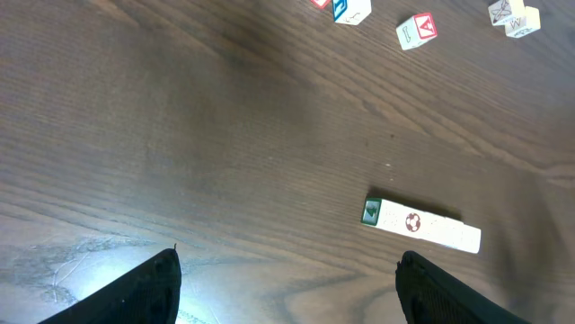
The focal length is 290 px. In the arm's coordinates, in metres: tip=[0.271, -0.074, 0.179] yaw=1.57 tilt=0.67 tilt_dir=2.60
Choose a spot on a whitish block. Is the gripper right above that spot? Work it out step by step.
Whitish block: at (352, 13)
Where the gripper would land: (211, 218)
Gap right in the picture ≈ 0.137 m
Gap up in the picture ≈ 0.216 m
Picture right, in the arm's axes = (cos(yaw), sin(yaw)) = (cos(1.57), sin(1.57)) = (0.001, 1.000)
Picture up, in the arm's axes = (-sin(yaw), cos(yaw)) = (-1.000, 0.001)
Move = gap right * picture right + gap up * picture up = 0.137 * (0.001, 1.000) + 0.216 * (-1.000, 0.001) = (-0.216, 0.137) m
Target = tip + move = (0.271, -0.074) + (-0.216, 0.137) = (0.055, 0.063) m
Length of the move = sqrt((-0.216)^2 + 0.137^2) = 0.256 m
Lined up (within 0.02 m)? 0.256 >= 0.02, so no
